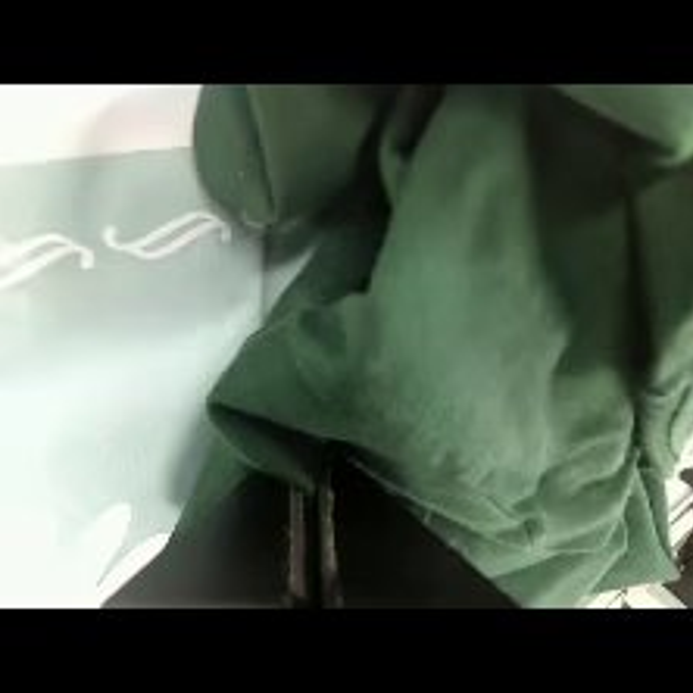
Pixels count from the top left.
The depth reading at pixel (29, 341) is 151 mm.
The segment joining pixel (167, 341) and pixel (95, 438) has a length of 28 mm.
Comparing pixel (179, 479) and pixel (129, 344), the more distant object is pixel (179, 479).
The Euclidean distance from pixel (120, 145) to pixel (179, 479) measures 88 mm.
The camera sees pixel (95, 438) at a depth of 172 mm.
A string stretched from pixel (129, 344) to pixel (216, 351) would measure 26 mm.
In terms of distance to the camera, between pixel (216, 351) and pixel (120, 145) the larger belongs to pixel (216, 351).
